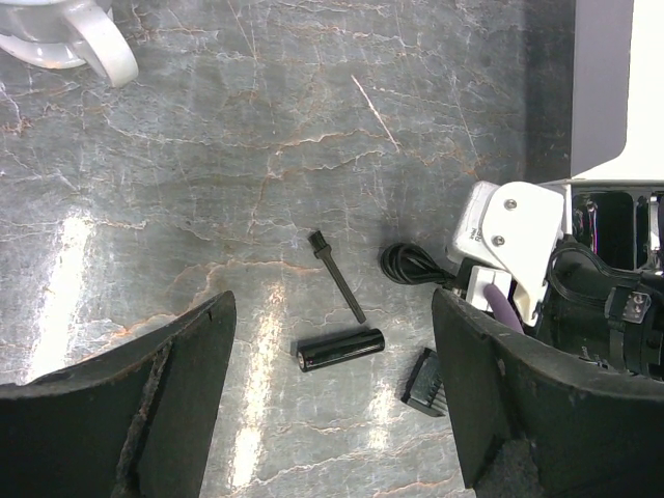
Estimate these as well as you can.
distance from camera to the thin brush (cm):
30.6
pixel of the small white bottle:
not in this picture
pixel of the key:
not in the image
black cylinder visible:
1
